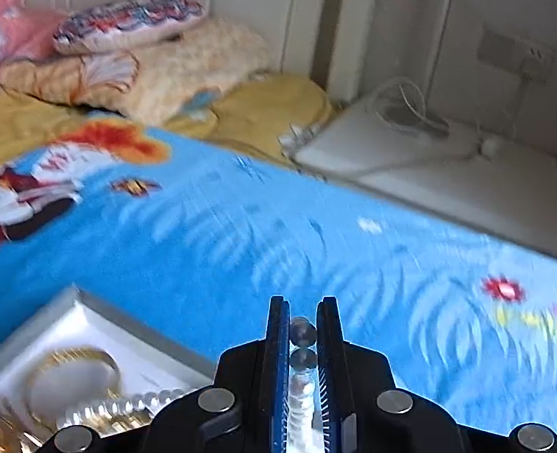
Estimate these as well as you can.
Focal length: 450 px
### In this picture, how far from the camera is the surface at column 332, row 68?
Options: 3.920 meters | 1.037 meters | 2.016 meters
1.037 meters

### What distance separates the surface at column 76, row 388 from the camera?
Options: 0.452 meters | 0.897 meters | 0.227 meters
0.227 meters

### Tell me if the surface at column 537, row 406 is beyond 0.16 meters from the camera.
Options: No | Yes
Yes

